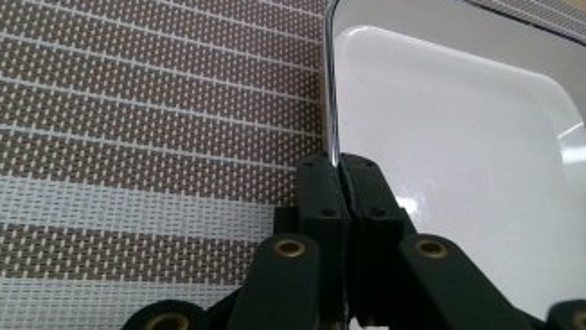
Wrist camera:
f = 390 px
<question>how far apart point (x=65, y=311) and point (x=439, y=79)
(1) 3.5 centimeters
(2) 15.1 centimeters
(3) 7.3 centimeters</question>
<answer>2</answer>
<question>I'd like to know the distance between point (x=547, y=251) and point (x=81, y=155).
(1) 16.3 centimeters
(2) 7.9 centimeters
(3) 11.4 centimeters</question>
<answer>1</answer>
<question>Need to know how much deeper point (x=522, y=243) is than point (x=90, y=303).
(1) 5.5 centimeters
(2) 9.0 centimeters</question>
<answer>1</answer>
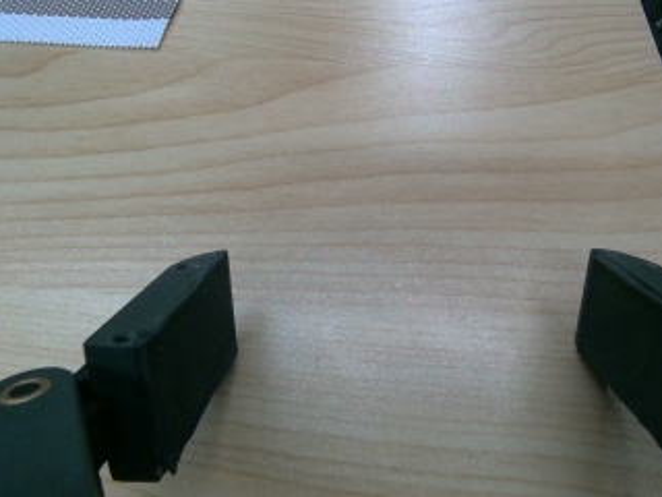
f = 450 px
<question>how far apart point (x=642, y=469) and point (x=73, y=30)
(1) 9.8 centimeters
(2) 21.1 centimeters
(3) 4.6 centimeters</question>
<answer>2</answer>
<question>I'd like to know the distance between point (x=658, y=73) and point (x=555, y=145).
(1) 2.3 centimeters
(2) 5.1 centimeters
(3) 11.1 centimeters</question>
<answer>2</answer>
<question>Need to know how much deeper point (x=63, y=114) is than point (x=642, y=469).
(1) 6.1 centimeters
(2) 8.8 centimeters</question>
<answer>1</answer>
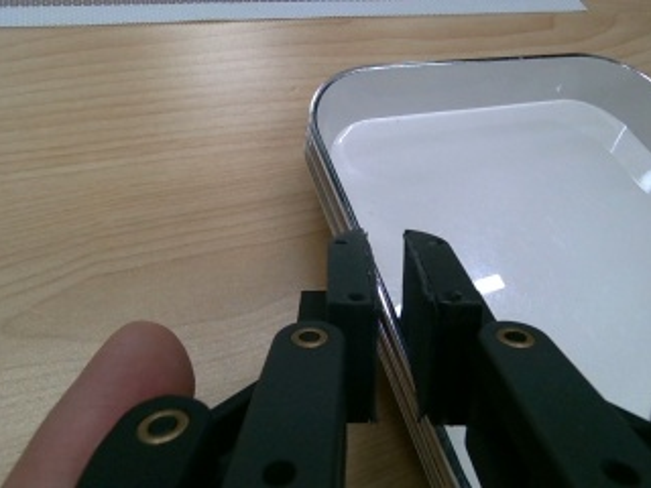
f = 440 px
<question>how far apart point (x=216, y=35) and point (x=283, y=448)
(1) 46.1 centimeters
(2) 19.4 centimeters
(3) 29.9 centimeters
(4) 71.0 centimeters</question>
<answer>2</answer>
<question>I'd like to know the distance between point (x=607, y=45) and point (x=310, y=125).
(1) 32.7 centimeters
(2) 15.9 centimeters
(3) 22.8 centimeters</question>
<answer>3</answer>
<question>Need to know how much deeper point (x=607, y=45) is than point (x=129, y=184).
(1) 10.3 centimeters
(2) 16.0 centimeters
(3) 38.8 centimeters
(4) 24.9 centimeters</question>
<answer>1</answer>
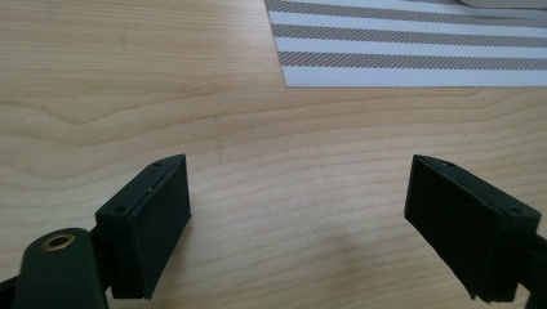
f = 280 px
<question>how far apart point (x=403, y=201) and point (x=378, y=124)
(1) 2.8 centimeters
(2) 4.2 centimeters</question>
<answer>2</answer>
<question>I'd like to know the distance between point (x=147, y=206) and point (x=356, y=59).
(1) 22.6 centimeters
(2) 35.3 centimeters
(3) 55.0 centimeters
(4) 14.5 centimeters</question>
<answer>4</answer>
